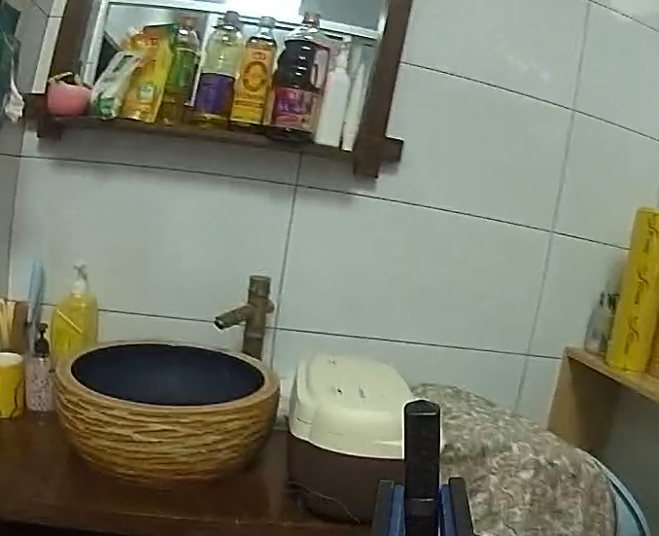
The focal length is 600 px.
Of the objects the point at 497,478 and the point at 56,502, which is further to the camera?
the point at 497,478

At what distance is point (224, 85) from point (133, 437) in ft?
2.127

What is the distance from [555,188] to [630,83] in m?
0.354

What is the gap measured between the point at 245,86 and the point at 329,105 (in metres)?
0.164

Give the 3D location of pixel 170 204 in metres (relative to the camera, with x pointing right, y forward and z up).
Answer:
(-0.322, 1.175, 0.131)

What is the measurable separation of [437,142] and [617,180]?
47.1cm

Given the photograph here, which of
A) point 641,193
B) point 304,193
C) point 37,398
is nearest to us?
point 37,398

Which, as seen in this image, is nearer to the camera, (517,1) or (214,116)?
(214,116)

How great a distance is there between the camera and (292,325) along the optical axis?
124.4cm

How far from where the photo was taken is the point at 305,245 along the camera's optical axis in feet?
4.032

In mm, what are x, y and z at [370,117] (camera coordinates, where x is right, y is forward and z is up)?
(77, 1188, 307)

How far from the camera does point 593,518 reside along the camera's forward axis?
0.881 metres

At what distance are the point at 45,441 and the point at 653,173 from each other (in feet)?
4.821

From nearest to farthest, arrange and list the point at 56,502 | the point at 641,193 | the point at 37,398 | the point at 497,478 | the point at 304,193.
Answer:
the point at 56,502
the point at 497,478
the point at 37,398
the point at 304,193
the point at 641,193

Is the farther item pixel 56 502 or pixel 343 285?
pixel 343 285

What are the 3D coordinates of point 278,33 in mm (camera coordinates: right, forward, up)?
(-111, 1112, 461)

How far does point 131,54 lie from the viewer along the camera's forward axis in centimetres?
105.7

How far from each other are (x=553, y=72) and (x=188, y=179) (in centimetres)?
84.0

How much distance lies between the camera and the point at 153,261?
1.182 meters

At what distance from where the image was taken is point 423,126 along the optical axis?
123.7cm

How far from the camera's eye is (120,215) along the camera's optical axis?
45.72 inches

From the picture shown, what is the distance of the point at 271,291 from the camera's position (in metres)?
1.230

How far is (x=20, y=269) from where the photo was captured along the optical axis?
1135 millimetres
